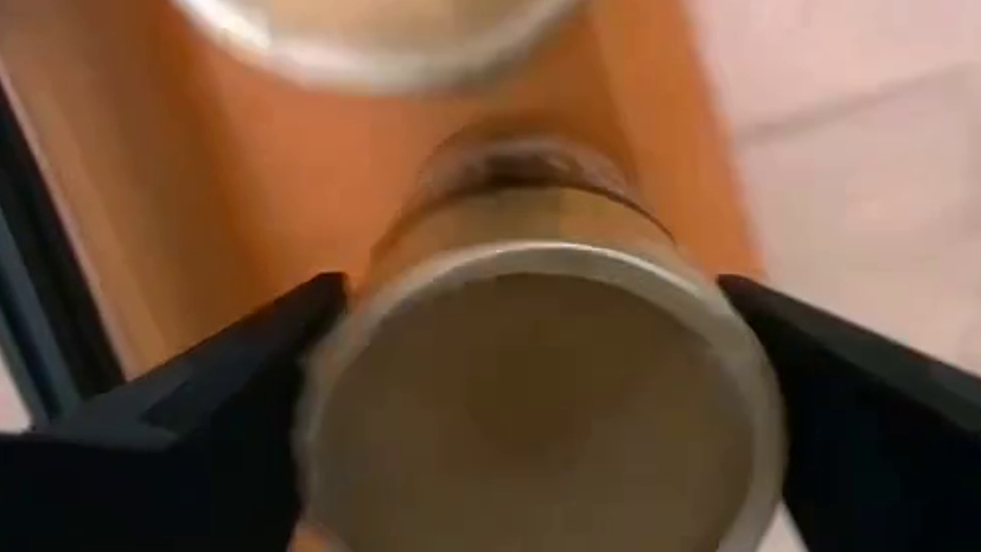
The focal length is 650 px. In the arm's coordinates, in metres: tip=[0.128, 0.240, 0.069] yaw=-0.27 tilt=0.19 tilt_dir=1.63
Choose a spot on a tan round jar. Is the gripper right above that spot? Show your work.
Tan round jar: pixel (535, 404)
Where the gripper would land: (529, 312)
Gap right in the image ≈ -0.001 m
Gap up in the image ≈ -0.001 m
Image right, in the arm's axes = (cos(yaw), sin(yaw)) = (cos(-0.27), sin(-0.27)) = (0.964, -0.267)
Image up, in the arm's axes = (-sin(yaw), cos(yaw)) = (0.267, 0.964)
Move = gap right × image right + gap up × image up = -0.001 × (0.964, -0.267) + (-0.001) × (0.267, 0.964) = (-0.001, -0.001) m
Target = tip + move = (0.128, 0.240) + (-0.001, -0.001) = (0.127, 0.239) m
Length of the move = √((-0.001)² + (-0.001)²) = 0.001 m
Lined up (within 0.02 m)? 0.001 < 0.02, so yes
